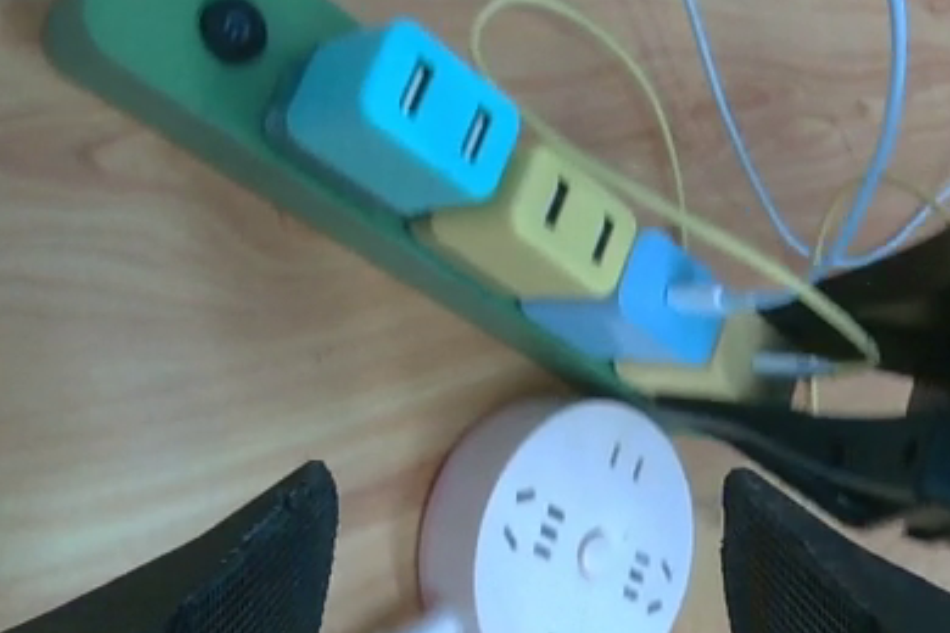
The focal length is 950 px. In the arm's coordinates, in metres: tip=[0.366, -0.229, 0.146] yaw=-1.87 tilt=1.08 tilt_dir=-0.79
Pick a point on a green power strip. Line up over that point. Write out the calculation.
Green power strip: pixel (123, 35)
Going straight down, the gripper lands at: (196, 456)
Offset right in the picture ≈ -0.032 m
Offset up in the picture ≈ 0.093 m
Picture right, in the arm's axes = (cos(yaw), sin(yaw)) = (cos(-1.87), sin(-1.87)) = (-0.295, -0.956)
Picture up, in the arm's axes = (-sin(yaw), cos(yaw)) = (0.956, -0.295)
Move = offset right × picture right + offset up × picture up = -0.032 × (-0.295, -0.956) + 0.093 × (0.956, -0.295) = (0.098, 0.003) m
Goal = tip + move = (0.366, -0.229) + (0.098, 0.003) = (0.464, -0.226) m
Distance to move = √(0.098² + 0.003²) = 0.098 m
Lined up to begin with (within 0.02 m)? 0.098 ≥ 0.02, so no
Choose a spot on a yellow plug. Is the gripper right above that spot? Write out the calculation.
Yellow plug: pixel (551, 234)
Going straight down, the gripper lands at: (196, 456)
Offset right in the picture ≈ 0.053 m
Offset up in the picture ≈ 0.054 m
Picture right, in the arm's axes = (cos(yaw), sin(yaw)) = (cos(-1.87), sin(-1.87)) = (-0.295, -0.956)
Picture up, in the arm's axes = (-sin(yaw), cos(yaw)) = (0.956, -0.295)
Move = offset right × picture right + offset up × picture up = 0.053 × (-0.295, -0.956) + 0.054 × (0.956, -0.295) = (0.036, -0.067) m
Goal = tip + move = (0.366, -0.229) + (0.036, -0.067) = (0.402, -0.296) m
Distance to move = √(0.036² + (-0.067)²) = 0.076 m
Lined up (within 0.02 m)? 0.076 ≥ 0.02, so no
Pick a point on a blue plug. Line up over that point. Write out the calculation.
Blue plug: pixel (388, 108)
Going straight down, the gripper lands at: (196, 456)
Offset right in the picture ≈ 0.006 m
Offset up in the picture ≈ 0.074 m
Picture right, in the arm's axes = (cos(yaw), sin(yaw)) = (cos(-1.87), sin(-1.87)) = (-0.295, -0.956)
Picture up, in the arm's axes = (-sin(yaw), cos(yaw)) = (0.956, -0.295)
Move = offset right × picture right + offset up × picture up = 0.006 × (-0.295, -0.956) + 0.074 × (0.956, -0.295) = (0.069, -0.028) m
Goal = tip + move = (0.366, -0.229) + (0.069, -0.028) = (0.435, -0.257) m
Distance to move = √(0.069² + (-0.028)²) = 0.074 m
Lined up to begin with (within 0.02 m)? 0.074 ≥ 0.02, so no
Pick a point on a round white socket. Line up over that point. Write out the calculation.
Round white socket: pixel (556, 534)
Going straight down, the gripper lands at: (196, 456)
Offset right in the picture ≈ 0.105 m
Offset up in the picture ≈ -0.026 m
Picture right, in the arm's axes = (cos(yaw), sin(yaw)) = (cos(-1.87), sin(-1.87)) = (-0.295, -0.956)
Picture up, in the arm's axes = (-sin(yaw), cos(yaw)) = (0.956, -0.295)
Move = offset right × picture right + offset up × picture up = 0.105 × (-0.295, -0.956) + (-0.026) × (0.956, -0.295) = (-0.056, -0.093) m
Goal = tip + move = (0.366, -0.229) + (-0.056, -0.093) = (0.310, -0.322) m
Distance to move = √((-0.056)² + (-0.093)²) = 0.109 m
Lined up to begin with (within 0.02 m)? 0.109 ≥ 0.02, so no
